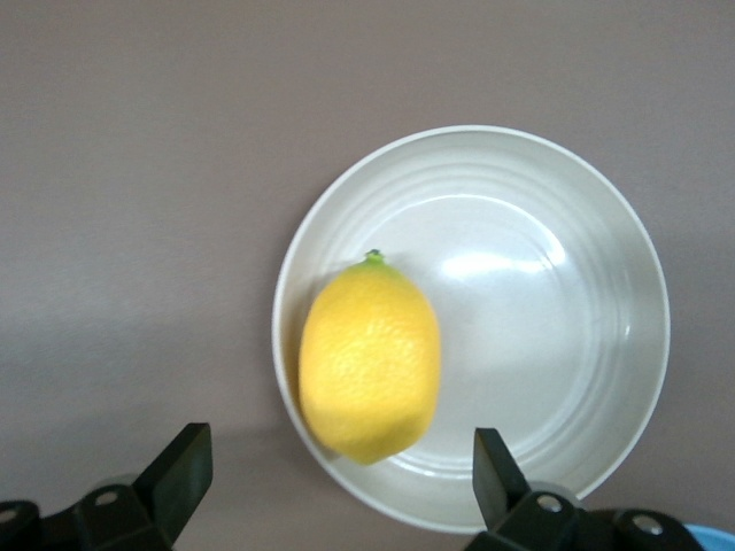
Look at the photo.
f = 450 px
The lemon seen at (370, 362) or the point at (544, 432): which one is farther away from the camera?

the point at (544, 432)

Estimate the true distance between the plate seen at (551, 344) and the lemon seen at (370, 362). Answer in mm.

115 millimetres

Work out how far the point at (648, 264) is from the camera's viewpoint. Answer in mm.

229 millimetres

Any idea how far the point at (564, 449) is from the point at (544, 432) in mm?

13 millimetres

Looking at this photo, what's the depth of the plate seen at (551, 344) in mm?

237 millimetres

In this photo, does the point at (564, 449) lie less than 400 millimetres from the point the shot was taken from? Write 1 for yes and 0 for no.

1

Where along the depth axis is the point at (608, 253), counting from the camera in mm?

234 millimetres

